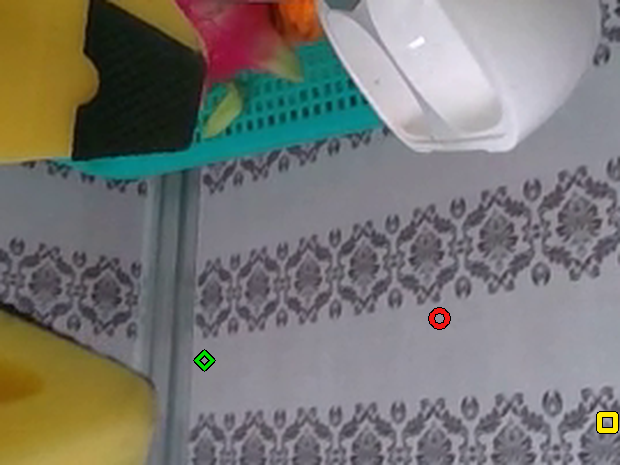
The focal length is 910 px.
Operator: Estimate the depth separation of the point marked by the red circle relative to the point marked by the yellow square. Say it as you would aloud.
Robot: Ten centimetres
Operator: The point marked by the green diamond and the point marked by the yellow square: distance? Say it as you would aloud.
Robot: Thirty-eight centimetres
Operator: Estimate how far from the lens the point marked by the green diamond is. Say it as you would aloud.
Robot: Eighty-one centimetres
